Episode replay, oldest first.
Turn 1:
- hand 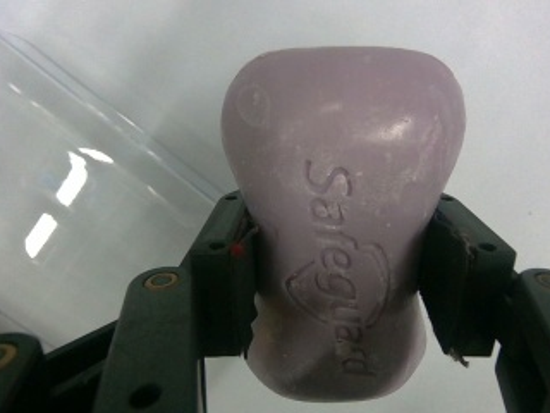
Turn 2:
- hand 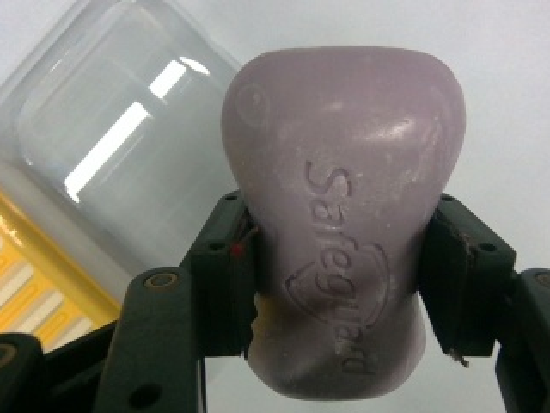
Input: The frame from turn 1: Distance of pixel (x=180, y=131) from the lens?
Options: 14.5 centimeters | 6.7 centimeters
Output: 14.5 centimeters
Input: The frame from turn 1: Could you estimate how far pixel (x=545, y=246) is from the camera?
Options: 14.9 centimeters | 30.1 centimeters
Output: 14.9 centimeters
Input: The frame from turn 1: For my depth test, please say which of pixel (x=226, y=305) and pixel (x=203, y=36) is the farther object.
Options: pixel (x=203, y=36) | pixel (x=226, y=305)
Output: pixel (x=203, y=36)
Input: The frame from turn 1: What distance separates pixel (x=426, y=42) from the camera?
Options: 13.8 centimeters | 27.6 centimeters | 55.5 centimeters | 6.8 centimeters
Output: 13.8 centimeters
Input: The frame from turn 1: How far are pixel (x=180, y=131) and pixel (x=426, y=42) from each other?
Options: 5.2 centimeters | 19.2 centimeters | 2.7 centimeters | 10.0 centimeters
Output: 10.0 centimeters
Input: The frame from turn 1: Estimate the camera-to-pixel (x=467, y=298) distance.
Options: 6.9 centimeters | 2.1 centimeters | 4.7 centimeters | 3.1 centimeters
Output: 6.9 centimeters
